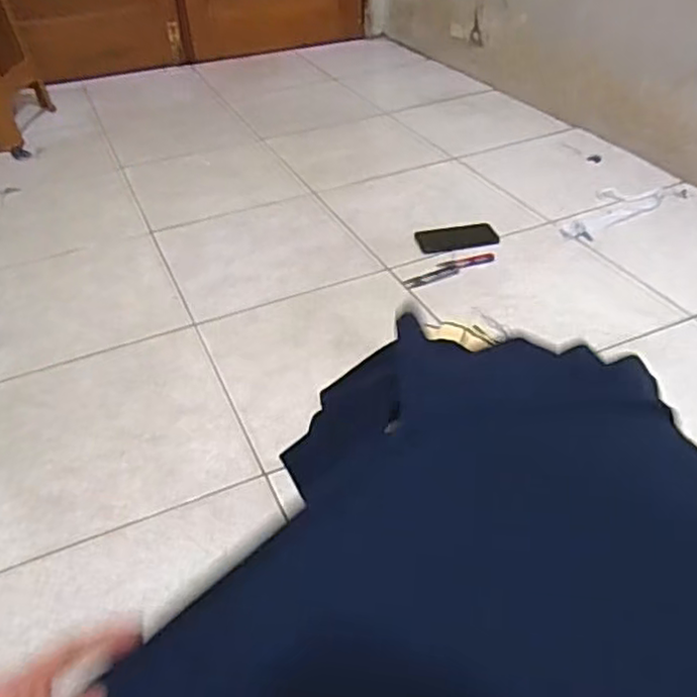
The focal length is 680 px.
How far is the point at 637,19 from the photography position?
4.880ft

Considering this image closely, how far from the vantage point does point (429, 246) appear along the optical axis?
1.391 metres

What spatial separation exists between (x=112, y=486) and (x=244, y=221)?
2.365 feet

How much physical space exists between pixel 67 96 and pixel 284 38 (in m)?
0.749

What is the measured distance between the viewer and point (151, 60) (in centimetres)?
206.3

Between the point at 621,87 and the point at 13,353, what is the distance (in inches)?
57.47

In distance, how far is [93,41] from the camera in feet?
6.266

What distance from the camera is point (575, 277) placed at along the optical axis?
1289 millimetres

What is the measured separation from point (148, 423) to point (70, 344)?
25.7cm

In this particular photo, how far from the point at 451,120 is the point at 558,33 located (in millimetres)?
340

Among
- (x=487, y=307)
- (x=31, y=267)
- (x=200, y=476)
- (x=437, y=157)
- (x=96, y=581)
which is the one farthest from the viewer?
(x=437, y=157)

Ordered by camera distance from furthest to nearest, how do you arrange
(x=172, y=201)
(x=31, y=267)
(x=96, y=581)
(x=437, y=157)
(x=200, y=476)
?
(x=437, y=157), (x=172, y=201), (x=31, y=267), (x=200, y=476), (x=96, y=581)

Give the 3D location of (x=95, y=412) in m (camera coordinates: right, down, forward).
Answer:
(-0.394, 0.100, 1.057)

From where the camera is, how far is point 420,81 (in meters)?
2.116

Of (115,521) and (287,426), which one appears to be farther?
(287,426)

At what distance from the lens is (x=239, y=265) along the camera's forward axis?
1.357 meters

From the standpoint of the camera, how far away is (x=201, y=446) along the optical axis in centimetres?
100.2

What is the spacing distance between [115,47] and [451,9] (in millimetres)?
986

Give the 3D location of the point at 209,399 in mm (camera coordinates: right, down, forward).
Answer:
(-219, 81, 1071)

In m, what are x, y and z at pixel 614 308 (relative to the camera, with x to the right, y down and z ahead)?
(0.479, -0.072, 1.221)

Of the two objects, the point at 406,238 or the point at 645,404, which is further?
the point at 406,238

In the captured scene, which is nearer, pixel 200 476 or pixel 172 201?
pixel 200 476

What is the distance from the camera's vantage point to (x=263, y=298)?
1.270 m
